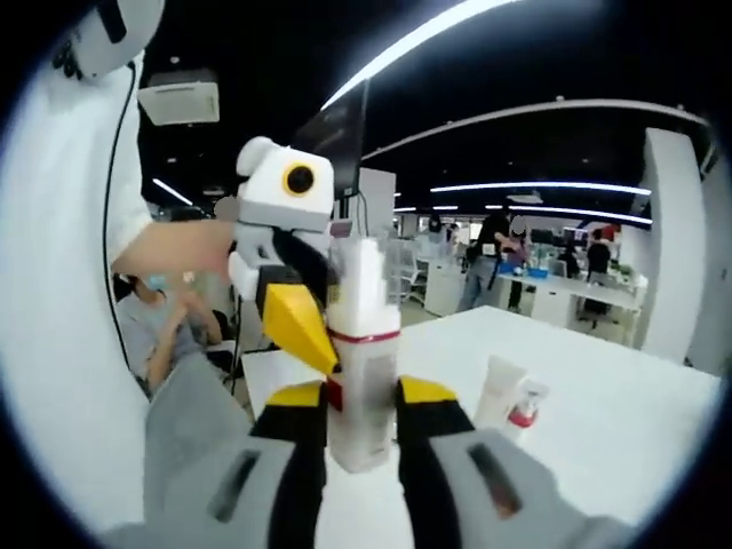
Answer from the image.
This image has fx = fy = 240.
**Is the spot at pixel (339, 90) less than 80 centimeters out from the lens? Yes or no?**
no

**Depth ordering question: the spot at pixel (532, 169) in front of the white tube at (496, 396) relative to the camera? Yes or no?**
no

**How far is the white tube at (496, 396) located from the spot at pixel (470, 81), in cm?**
Just about 280.4 centimeters.

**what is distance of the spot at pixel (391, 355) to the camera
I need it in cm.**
Close to 10.0 centimeters.

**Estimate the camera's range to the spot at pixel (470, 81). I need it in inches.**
It's about 68.2 inches away.

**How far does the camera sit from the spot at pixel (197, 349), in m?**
Close to 0.756 meters.

